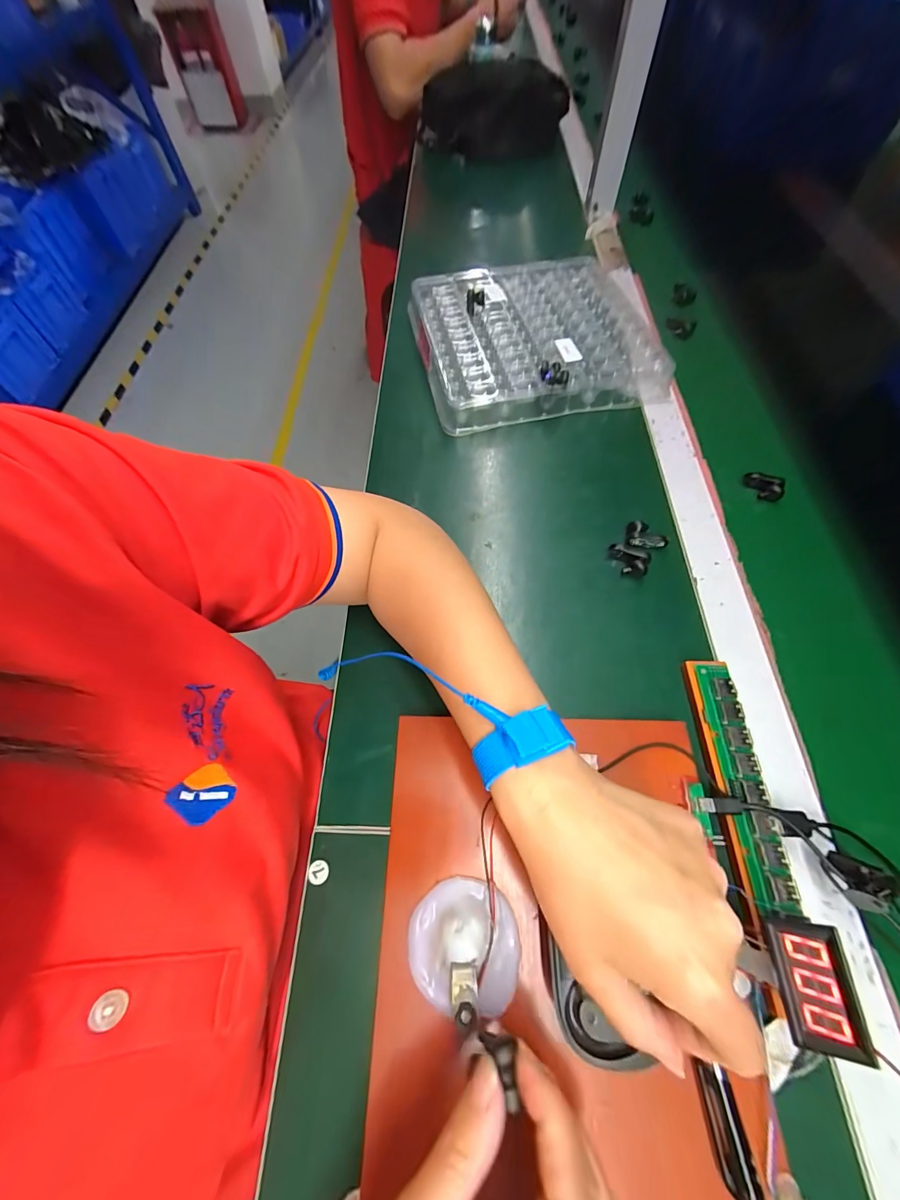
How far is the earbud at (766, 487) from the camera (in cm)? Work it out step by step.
Edges: (741, 481), (785, 492)
Actual size ≈ 4.3 cm
Size in the image = √((785 - 741)² + (492 - 481)²) = 45 px
Focal length ≈ 410 px
Depth = focal length · actual size / size in the image = 410 · 4.3 / 45 = 39.2 cm
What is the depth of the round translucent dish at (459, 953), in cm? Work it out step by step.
Edges: (454, 876), (454, 1017)
Actual size ≈ 7.9 cm
Size in the image = 1017 - 876 = 141 px
Depth = focal length · actual size / size in the image = 410 · 7.9 / 141 = 23.0 cm
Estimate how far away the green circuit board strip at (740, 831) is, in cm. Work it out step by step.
Edges: (693, 661), (773, 911)
Actual size ≈ 17.3 cm
Size in the image = √((773 - 693)² + (911 - 661)²) = 262 px
Depth = focal length · actual size / size in the image = 410 · 17.3 / 262 = 27.1 cm
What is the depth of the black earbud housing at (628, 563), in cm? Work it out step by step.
Edges: (607, 554), (649, 567)
Actual size ≈ 3.8 cm
Size in the image = √((649 - 607)² + (567 - 554)²) = 44 px
Depth = focal length · actual size / size in the image = 410 · 3.8 / 44 = 35.4 cm
